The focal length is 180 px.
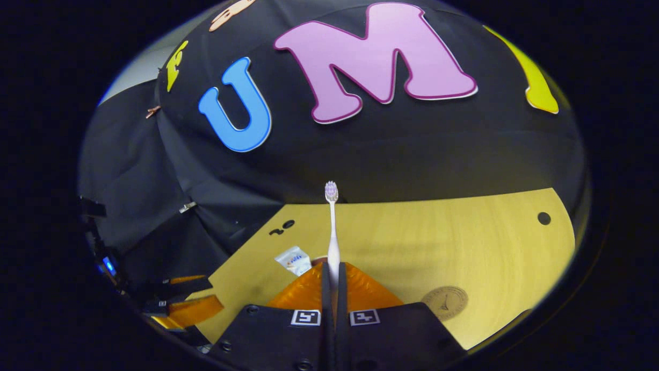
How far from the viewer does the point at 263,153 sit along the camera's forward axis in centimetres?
52.4

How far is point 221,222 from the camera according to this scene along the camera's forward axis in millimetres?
790

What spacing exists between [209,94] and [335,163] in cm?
51.0

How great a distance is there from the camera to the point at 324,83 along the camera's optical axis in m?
0.309

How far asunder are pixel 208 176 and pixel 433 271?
3.134 ft

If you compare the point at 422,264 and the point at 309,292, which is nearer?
the point at 309,292

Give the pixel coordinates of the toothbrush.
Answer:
[333,233]

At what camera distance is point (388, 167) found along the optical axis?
0.425 m

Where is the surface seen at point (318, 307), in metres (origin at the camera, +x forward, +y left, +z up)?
(0.072, 0.006, -0.075)

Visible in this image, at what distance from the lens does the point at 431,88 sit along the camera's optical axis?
0.792 feet

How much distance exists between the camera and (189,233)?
2.258 ft

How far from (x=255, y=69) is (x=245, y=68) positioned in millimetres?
37

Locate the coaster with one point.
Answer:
(445, 302)

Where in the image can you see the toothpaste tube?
[294,259]

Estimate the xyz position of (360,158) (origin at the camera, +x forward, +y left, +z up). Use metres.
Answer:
(0.434, -0.080, 0.077)

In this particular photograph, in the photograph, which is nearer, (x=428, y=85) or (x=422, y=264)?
(x=428, y=85)

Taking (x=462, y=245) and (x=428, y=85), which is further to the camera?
(x=462, y=245)

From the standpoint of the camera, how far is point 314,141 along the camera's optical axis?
0.436 metres

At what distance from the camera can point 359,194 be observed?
548 mm

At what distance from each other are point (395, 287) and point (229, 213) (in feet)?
2.709
